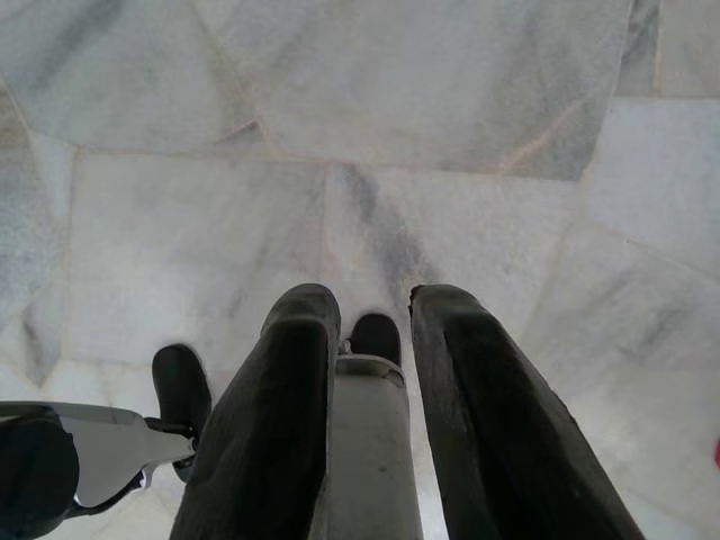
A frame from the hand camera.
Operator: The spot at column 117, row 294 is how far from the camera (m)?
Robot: 0.669
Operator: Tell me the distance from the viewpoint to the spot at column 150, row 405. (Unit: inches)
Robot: 26.0
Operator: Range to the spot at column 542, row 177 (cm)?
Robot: 62.9
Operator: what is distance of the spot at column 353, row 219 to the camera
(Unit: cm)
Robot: 64.8
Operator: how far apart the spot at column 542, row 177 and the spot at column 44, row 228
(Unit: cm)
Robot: 73.1
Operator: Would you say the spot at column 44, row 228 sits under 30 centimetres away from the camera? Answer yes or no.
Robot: no
